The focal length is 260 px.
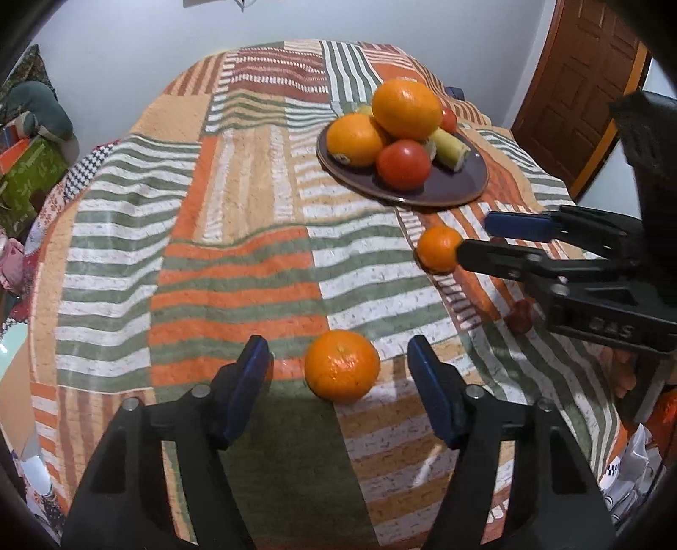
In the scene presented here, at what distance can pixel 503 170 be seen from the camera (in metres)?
0.26

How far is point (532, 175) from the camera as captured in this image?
0.914 feet

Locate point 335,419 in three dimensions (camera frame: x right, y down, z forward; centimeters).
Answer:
(-0.2, 7.3, 11.5)

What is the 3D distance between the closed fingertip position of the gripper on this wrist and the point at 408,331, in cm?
4.4

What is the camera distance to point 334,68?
0.40 metres

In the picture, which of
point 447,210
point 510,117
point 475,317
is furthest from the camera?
point 510,117

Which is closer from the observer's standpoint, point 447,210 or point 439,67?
point 447,210

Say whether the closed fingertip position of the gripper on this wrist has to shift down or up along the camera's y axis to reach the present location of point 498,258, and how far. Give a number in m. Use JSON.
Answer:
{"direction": "up", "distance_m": 0.042}

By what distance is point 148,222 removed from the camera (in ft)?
0.61

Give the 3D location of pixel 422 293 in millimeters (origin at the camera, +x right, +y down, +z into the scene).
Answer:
(54, 13, 162)

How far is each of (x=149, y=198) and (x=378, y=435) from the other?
270mm

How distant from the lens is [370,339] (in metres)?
0.14

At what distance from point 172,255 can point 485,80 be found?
2.07 meters

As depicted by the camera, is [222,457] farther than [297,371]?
No

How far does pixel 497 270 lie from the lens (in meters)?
0.12

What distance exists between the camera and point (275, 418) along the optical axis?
11.1cm

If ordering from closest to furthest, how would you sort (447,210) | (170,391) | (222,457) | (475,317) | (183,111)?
(222,457), (170,391), (475,317), (447,210), (183,111)

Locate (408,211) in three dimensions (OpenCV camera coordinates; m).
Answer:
(0.059, -0.052, 0.212)

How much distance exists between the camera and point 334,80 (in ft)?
1.23

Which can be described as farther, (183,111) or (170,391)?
(183,111)

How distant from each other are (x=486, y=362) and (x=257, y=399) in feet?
0.43

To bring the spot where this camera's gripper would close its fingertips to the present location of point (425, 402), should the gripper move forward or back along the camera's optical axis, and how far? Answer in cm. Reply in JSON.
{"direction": "back", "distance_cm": 4.3}

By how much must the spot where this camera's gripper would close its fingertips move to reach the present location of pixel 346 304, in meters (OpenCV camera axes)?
(0.004, -0.016, 0.029)

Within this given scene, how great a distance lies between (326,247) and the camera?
18.7cm

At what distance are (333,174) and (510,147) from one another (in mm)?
319

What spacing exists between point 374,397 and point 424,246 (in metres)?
0.10

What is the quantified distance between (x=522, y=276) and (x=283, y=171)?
0.743ft
